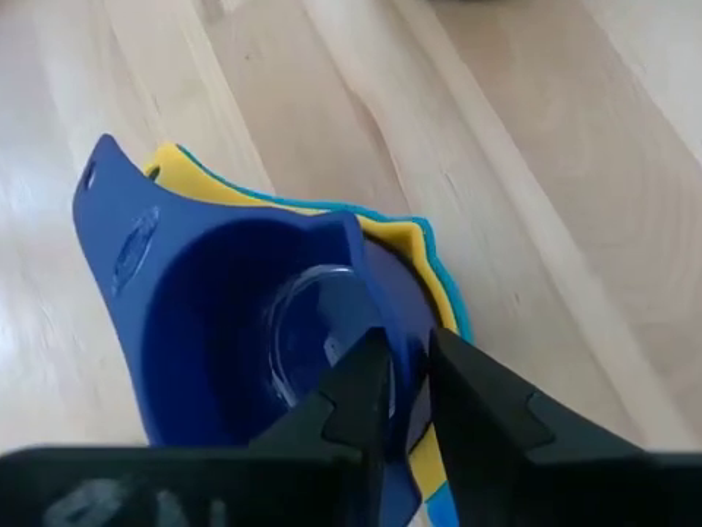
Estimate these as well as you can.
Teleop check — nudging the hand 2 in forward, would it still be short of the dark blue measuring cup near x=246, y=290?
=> nope
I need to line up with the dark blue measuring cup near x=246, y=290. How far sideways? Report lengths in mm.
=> 44 mm left or so.
